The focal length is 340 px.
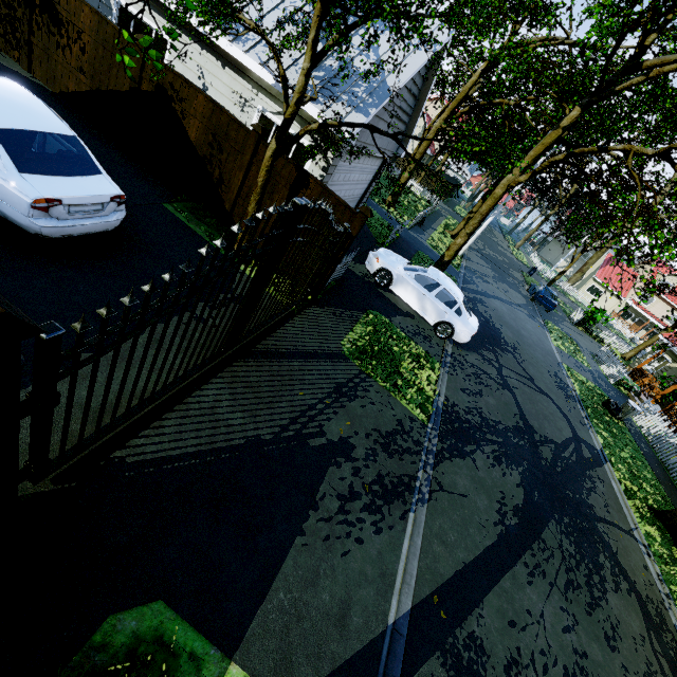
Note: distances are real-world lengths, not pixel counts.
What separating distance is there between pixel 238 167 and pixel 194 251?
2.32 meters

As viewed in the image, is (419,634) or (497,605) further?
(497,605)

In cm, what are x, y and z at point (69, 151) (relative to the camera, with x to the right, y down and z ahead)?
(-433, -300, 545)

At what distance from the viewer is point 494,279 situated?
82.0ft

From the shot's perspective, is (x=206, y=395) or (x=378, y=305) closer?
(x=206, y=395)

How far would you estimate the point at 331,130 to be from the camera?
297 inches

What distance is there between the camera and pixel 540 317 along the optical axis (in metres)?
24.1

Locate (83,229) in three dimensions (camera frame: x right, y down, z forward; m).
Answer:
(-4.06, -1.74, 5.38)

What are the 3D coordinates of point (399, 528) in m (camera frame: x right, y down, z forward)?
(0.98, 3.05, 5.44)

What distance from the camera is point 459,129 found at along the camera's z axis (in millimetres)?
6230

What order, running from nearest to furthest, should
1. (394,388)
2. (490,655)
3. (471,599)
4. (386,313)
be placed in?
(490,655), (471,599), (394,388), (386,313)

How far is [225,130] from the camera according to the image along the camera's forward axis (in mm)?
7762

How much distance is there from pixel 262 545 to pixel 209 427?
66.1 inches

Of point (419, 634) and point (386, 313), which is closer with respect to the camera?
point (419, 634)

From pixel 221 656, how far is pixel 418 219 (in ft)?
76.4

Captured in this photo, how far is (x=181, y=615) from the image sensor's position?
10.8 ft

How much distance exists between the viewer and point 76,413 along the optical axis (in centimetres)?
400

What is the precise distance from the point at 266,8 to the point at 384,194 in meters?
15.8

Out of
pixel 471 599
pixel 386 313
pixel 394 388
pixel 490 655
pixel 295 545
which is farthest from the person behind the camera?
pixel 386 313

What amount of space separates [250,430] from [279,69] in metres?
6.86

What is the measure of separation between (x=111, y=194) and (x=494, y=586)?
903 cm

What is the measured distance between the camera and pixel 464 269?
22250 millimetres

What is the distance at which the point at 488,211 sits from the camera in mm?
14008
